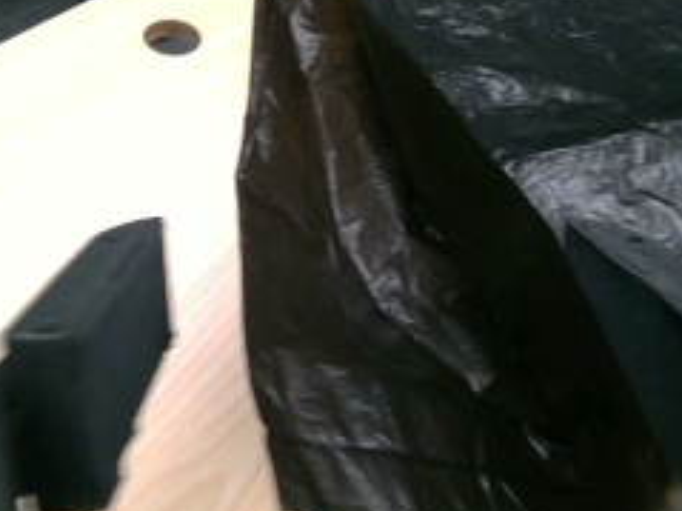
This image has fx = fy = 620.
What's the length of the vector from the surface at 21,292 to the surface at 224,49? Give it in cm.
27.9
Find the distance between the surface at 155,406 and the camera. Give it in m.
0.353
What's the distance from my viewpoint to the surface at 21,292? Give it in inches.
14.7
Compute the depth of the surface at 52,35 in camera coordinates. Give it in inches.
19.7
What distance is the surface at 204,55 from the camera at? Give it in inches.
20.7
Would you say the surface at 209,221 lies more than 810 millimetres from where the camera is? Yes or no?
no
